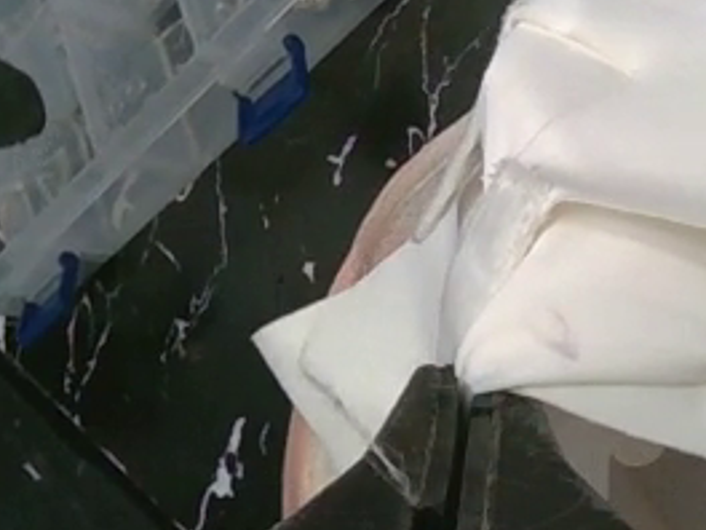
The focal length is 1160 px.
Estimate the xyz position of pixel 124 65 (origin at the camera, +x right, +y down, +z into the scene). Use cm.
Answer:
(-6.9, -6.3, 37.7)

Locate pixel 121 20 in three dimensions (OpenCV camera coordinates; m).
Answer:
(-0.071, -0.078, 0.383)

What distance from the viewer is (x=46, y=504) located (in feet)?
1.45

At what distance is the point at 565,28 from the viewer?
6.51 inches

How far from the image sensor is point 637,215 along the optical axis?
14.0 cm

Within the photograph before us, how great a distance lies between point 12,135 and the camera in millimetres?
261

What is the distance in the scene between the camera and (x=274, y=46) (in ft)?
1.10

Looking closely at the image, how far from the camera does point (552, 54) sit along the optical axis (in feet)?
0.54

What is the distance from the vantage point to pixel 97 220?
0.40 m

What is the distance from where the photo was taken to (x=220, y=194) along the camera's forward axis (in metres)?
0.39

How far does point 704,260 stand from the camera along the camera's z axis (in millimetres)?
137

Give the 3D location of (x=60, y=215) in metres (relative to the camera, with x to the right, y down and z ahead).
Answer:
(-0.092, -0.016, 0.393)
